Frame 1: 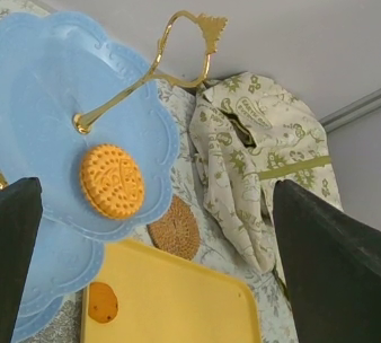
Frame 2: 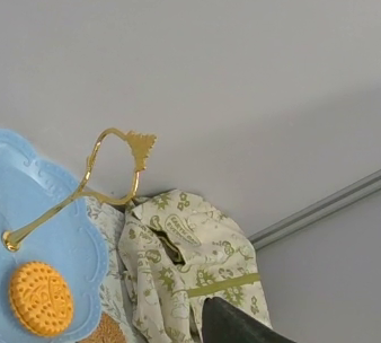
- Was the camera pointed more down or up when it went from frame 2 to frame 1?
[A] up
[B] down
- B
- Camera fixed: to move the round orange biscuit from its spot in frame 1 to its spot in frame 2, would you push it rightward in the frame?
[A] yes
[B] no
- B
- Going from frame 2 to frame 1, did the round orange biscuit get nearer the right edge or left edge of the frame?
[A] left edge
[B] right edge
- B
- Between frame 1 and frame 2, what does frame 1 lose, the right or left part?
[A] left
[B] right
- B
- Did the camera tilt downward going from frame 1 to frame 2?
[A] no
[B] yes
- A
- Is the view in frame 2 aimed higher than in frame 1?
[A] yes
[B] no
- A
